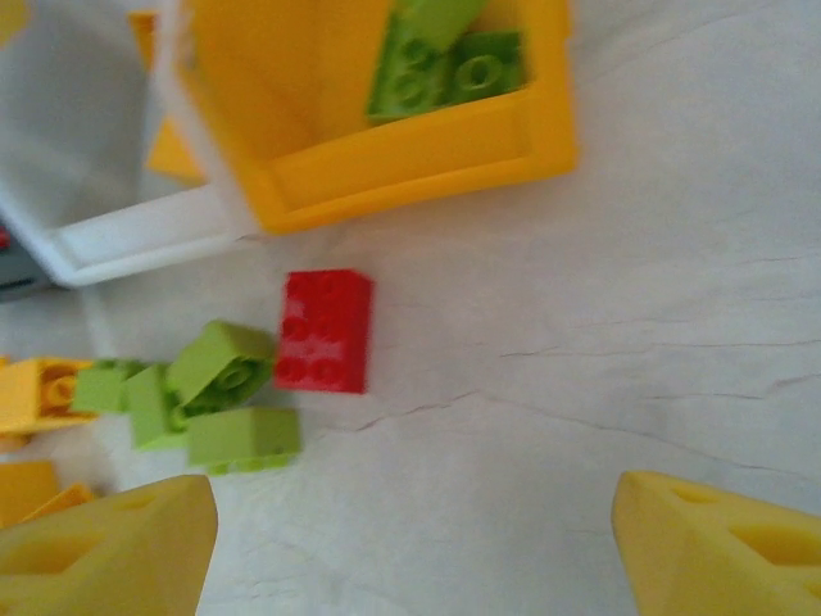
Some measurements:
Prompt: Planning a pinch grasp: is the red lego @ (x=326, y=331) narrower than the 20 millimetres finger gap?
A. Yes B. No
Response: B. No

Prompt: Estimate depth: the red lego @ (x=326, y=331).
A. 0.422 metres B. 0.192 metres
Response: B. 0.192 metres

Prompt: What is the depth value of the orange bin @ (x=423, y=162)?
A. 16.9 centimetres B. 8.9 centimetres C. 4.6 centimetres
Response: A. 16.9 centimetres

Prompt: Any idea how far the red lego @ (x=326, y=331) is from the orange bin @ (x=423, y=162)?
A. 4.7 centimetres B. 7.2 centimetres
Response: B. 7.2 centimetres

